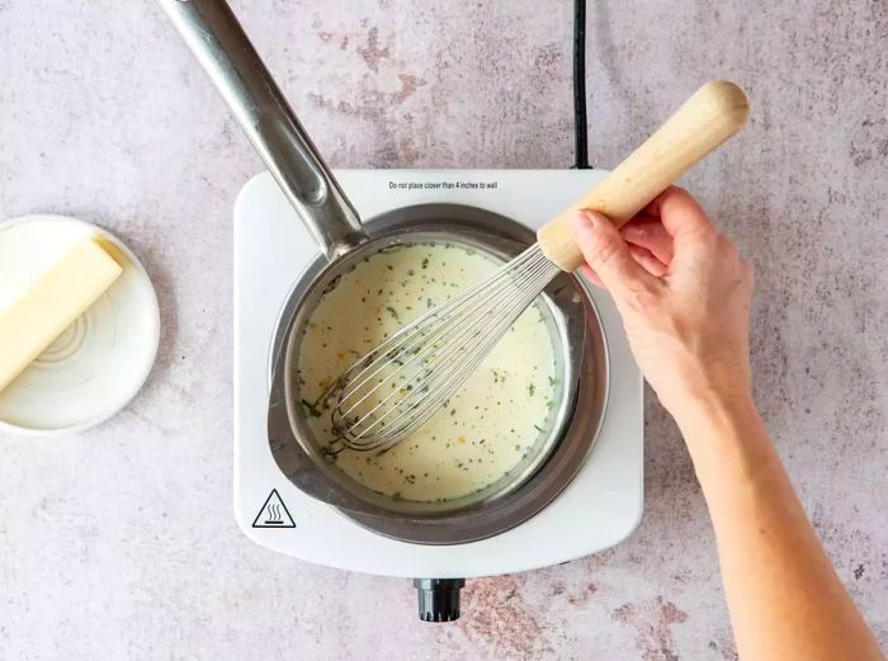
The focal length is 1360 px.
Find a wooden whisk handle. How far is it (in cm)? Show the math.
Location: (653, 166)
Endpoints: (547, 255), (742, 90)
Apparent size = √((742 - 547)² + (255 - 90)²) = 255 px
Physical size ≈ 11.8 cm
Distance = focal length × physical size / apparent size = 1360 × 11.8 / 255 = 62.9 cm
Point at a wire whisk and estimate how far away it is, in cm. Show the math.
Location: (513, 286)
Endpoints: (338, 434), (741, 91)
Apparent size = √((741 - 338)² + (434 - 91)²) = 529 px
Physical size ≈ 29.3 cm
Distance = focal length × physical size / apparent size = 1360 × 29.3 / 529 = 75.3 cm
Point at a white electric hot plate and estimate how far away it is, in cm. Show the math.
Location: (341, 536)
Endpoints: (239, 197), (577, 555)
Apparent size = √((577 - 239)² + (555 - 197)²) = 492 px
Physical size ≈ 29.4 cm
Distance = focal length × physical size / apparent size = 1360 × 29.4 / 492 = 81.3 cm
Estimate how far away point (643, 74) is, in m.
0.875
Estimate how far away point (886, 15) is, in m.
0.878
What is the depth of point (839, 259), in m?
0.883
